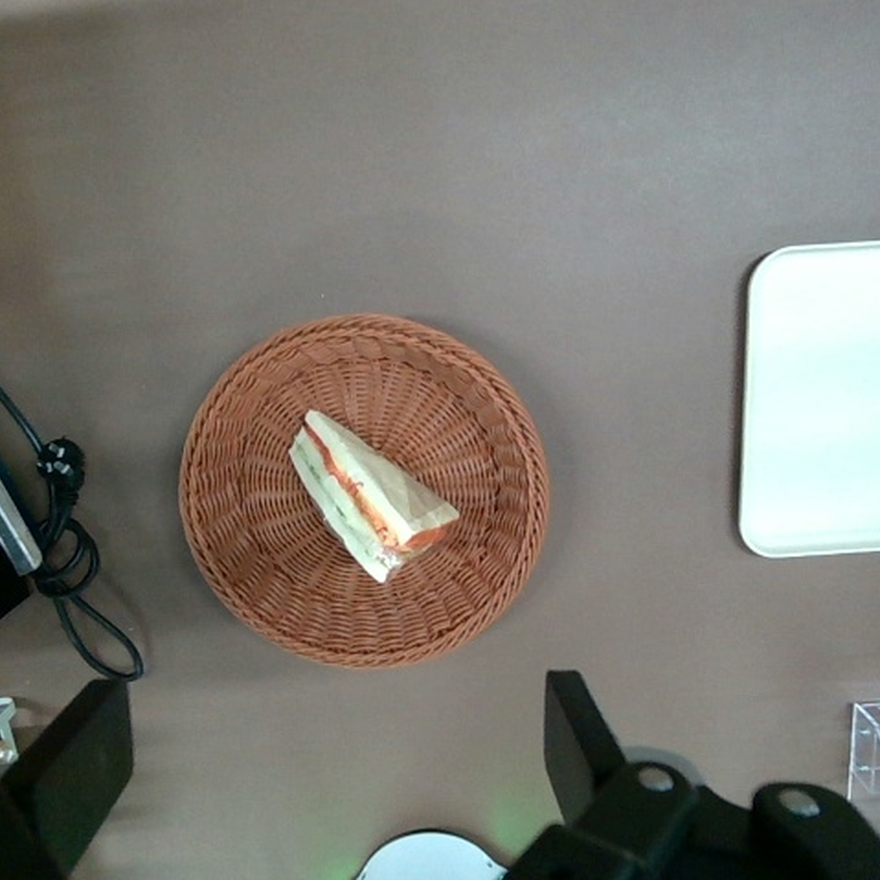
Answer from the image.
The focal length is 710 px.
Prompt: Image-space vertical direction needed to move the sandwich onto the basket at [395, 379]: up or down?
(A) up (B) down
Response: (A) up

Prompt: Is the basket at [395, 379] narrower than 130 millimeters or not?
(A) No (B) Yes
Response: (A) No

